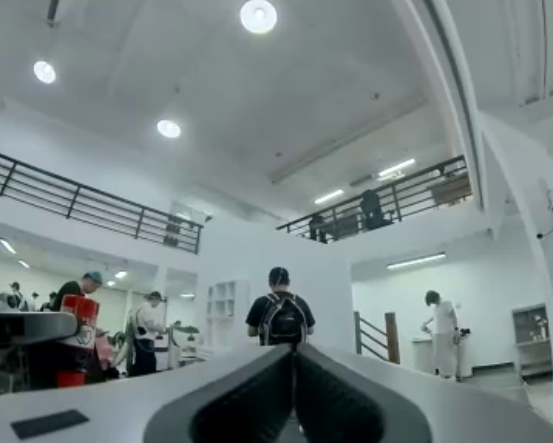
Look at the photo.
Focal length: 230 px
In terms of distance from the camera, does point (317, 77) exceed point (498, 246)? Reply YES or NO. YES
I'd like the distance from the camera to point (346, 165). 6.94 metres
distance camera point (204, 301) 4.53 metres
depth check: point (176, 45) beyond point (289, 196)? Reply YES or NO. NO
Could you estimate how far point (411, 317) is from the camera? 4.16 metres
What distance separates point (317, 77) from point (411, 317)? 5.44 metres
